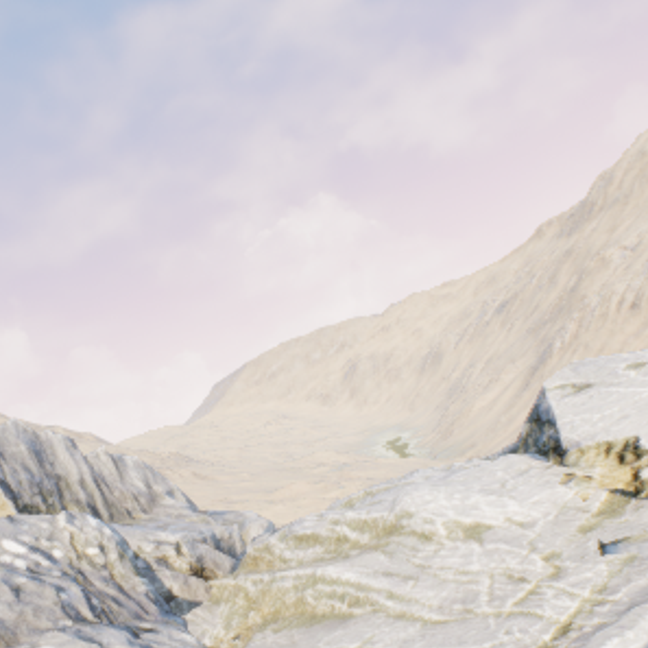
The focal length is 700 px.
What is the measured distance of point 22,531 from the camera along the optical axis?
1229cm

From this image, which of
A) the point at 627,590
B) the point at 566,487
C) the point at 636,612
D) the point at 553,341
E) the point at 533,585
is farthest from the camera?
the point at 553,341

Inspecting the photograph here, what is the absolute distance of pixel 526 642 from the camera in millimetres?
8666

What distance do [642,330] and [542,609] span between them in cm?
6434

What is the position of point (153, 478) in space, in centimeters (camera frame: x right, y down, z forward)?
(-728, 670, 2842)

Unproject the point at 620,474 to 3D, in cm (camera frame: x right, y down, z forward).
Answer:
(487, 264, 1222)

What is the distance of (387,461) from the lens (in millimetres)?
69760

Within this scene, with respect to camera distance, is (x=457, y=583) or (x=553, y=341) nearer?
(x=457, y=583)

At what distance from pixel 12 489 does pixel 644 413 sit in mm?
14723

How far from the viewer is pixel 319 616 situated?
12161 mm

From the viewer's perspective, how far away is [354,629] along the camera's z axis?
421 inches

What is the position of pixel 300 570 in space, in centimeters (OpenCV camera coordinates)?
(-49, 503, 1354)

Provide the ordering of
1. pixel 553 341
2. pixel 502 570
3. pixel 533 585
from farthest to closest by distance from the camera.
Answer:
pixel 553 341 → pixel 502 570 → pixel 533 585

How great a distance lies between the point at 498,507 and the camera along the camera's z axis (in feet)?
40.8

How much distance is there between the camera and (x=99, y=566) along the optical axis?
505 inches

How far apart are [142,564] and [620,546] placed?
1010 cm

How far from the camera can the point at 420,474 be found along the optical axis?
1608 cm

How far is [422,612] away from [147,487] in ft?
61.4

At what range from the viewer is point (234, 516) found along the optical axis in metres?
24.2

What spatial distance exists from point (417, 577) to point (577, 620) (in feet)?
10.1

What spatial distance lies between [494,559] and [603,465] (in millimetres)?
2853

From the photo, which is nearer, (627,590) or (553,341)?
(627,590)

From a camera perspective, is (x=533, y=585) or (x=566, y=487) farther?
(x=566, y=487)
